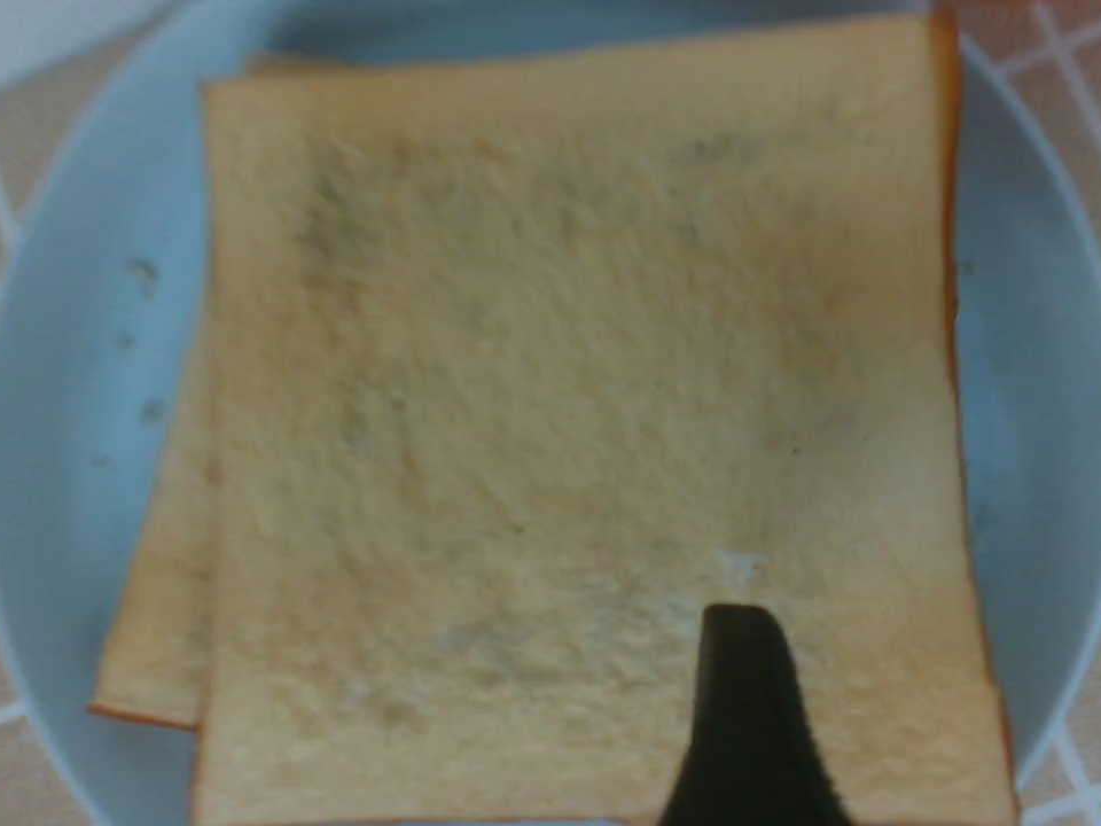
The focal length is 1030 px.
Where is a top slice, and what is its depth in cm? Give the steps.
Location: (557, 403)
Edges: (158, 484), (958, 419)
Size in the image = √((958 − 158)² + (484 − 419)²) = 803 px
Physical size ≈ 12.3 cm
Distance = focal length × physical size ÷ size in the image = 1030 × 12.3 ÷ 803 = 15.8 cm
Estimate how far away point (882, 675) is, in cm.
14.3
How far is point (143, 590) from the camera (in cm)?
16.4
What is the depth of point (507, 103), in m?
0.16
